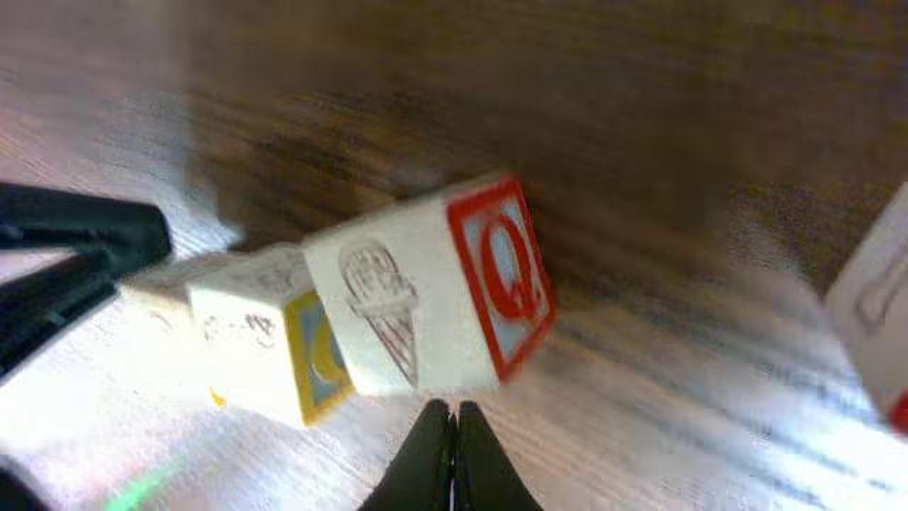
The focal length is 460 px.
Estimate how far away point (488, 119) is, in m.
0.089
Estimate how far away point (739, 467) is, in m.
0.085
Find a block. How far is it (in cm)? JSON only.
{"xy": [430, 277], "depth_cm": 7.0}
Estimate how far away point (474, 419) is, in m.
0.082
